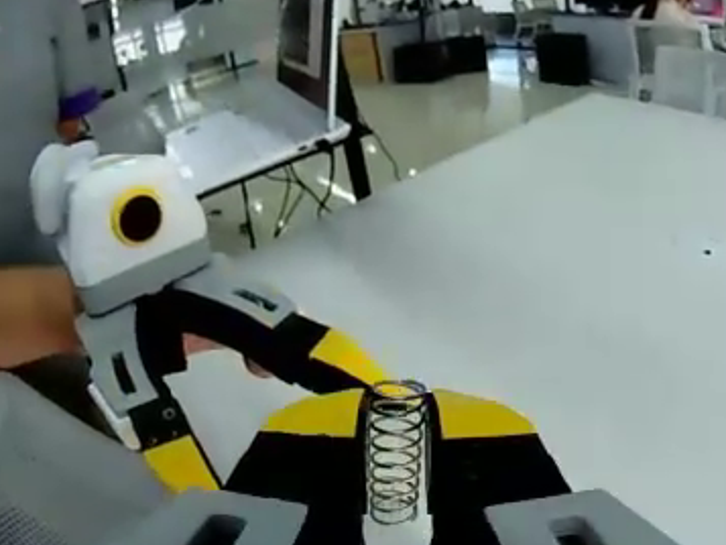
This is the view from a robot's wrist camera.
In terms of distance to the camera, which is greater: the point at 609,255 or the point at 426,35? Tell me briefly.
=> The point at 426,35 sits farther back.
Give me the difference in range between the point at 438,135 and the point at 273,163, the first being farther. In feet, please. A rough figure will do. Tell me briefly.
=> 8 feet more distance.
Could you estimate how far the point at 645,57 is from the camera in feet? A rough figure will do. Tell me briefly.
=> The camera is 5 feet from the point at 645,57.
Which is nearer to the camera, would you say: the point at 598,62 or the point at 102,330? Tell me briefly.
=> The point at 102,330 is nearer.
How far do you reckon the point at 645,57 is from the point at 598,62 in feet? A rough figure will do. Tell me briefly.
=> 7 feet or so.
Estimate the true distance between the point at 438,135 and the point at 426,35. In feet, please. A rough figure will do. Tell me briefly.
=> About 7 feet.
